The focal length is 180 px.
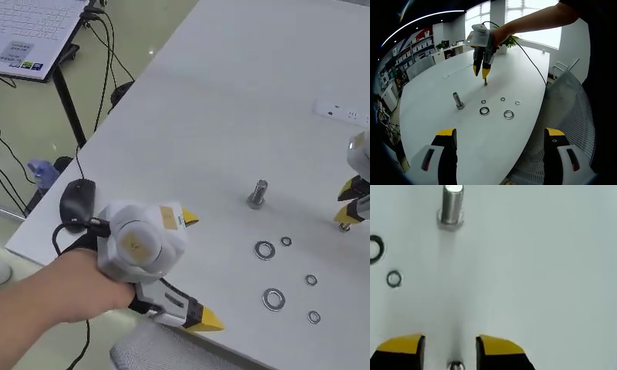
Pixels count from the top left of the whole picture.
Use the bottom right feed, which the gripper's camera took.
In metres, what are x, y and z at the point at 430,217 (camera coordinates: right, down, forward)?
(-0.073, -0.071, 0.199)

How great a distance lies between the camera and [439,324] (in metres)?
0.184

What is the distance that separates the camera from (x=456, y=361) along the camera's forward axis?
0.182m

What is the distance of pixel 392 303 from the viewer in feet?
0.564

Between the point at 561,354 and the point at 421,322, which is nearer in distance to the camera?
the point at 421,322

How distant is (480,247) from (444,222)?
5.0 cm

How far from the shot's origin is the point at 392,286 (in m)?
0.174

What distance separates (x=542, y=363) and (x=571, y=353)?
50 millimetres

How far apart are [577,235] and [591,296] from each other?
0.092 meters

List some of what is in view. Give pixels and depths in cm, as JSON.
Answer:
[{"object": "large bolt", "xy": [452, 201], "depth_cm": 15.4}]

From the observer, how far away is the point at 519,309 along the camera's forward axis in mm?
213

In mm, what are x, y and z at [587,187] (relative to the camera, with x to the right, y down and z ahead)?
(200, -164, 299)

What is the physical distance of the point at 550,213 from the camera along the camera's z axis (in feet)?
0.827

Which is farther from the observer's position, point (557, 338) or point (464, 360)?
point (557, 338)

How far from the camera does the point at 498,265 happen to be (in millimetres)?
214

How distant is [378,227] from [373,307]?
3.71 inches

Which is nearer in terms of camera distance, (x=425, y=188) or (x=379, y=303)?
(x=379, y=303)

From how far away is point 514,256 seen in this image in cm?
22.1
